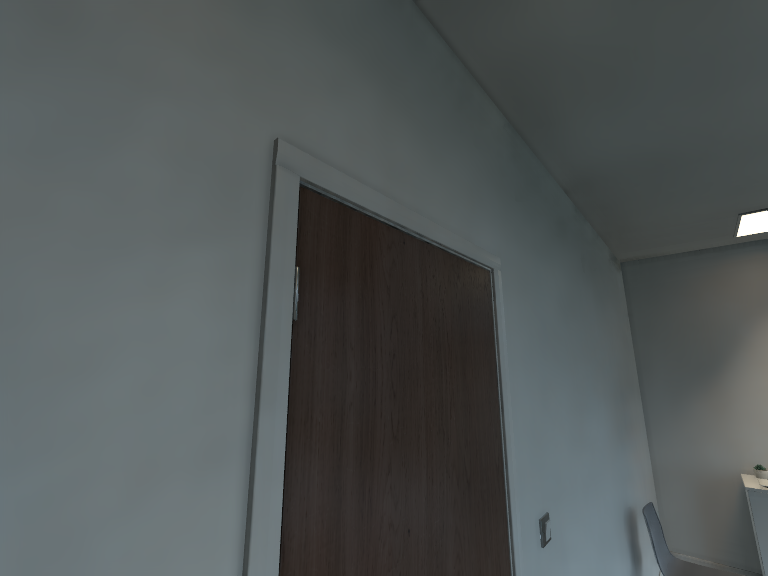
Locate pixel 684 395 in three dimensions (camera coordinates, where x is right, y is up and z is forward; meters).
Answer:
(2.730, -0.977, 3.270)

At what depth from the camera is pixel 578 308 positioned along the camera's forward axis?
2.10 metres

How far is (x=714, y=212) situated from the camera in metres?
2.57

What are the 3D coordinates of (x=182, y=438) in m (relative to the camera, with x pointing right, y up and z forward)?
(-0.250, -0.187, 0.446)

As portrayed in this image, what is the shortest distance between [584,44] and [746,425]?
3515mm

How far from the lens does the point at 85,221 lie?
40.5 cm

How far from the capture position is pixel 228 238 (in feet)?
1.74

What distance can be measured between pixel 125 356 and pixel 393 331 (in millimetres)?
493

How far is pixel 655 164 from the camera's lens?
1961mm

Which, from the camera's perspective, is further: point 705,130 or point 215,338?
point 705,130

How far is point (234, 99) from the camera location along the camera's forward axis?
0.57 meters

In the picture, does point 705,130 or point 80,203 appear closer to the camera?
point 80,203

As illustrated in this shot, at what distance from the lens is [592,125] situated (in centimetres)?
164.5

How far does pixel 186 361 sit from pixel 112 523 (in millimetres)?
179

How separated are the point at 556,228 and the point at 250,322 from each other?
74.29 inches

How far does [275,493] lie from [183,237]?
0.38 meters

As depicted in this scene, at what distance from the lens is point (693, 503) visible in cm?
311.6

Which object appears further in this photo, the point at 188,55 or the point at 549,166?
the point at 549,166

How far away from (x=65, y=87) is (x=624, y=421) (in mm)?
3332

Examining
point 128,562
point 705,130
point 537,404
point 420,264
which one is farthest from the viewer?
point 705,130

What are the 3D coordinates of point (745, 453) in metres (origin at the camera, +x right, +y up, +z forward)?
(2.977, -1.363, 2.964)

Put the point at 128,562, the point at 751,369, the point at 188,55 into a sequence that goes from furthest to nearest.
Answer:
the point at 751,369
the point at 188,55
the point at 128,562

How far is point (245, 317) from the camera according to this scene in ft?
1.75
